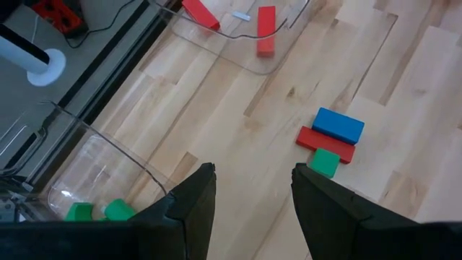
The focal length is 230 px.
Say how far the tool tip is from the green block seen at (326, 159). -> Around 21.7 cm to the green block seen at (326, 159).
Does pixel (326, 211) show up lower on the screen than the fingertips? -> Yes.
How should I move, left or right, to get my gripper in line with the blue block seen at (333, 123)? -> I'd say right.
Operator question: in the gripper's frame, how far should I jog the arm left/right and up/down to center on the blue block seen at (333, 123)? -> To center the blue block seen at (333, 123) on the tool axis, the gripper moves 12.2 cm right and 4.0 cm down.
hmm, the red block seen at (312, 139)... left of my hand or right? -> For the red block seen at (312, 139), it's right.
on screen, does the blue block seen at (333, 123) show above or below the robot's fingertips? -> The blue block seen at (333, 123) appears above the robot's fingertips in the picture.
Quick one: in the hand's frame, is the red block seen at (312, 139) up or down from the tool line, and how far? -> The up/down move of the end effector in its own frame that lines it up with the red block seen at (312, 139) is 6.4 cm down.
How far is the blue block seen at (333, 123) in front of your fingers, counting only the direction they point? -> About 19.8 cm, forward only.
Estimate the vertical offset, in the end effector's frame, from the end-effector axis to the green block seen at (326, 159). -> In the gripper's frame, the vertical correction needed to align with the green block seen at (326, 159) is 7.9 cm down.
